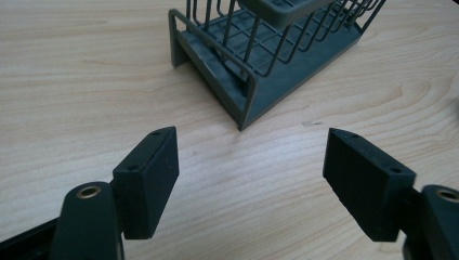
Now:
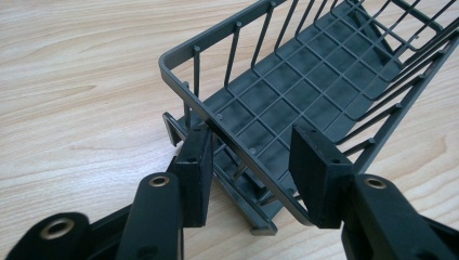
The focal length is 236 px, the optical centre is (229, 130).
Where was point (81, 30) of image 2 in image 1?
out of view
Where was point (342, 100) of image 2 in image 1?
[319, 47]
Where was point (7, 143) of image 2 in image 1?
[23, 51]
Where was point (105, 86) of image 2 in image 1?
[116, 22]
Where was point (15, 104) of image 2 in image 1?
[32, 25]
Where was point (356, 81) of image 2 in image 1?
[330, 37]
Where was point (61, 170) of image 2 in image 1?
[73, 75]
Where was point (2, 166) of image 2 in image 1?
[19, 66]
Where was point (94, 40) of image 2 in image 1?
out of view
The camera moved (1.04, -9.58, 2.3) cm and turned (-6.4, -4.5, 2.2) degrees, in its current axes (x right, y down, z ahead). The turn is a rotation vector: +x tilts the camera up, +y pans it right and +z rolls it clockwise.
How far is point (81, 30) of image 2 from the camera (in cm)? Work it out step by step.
Same point in image 1: out of view, so can't triangulate
Estimated depth ~ 24.8 cm
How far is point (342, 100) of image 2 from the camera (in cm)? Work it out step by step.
Same point in image 1: (319, 47)
Lens distortion: small
With the camera's turn undone = (319, 47) rotated by (6.4, 4.5, -2.2) degrees = (342, 8)
Parallax in y = 8 - 100 = -92 px
Pixels from centre = 8 - 130 = -122 px
Depth = (focal length * move down - pixels from centre * move ahead) / parallax = (236 * (-9.58) - (-122) * 2.3) / (-92) = (-2260.88 - (-280.6)) / (-92) = -1980.28 / (-92) = 21.5 cm
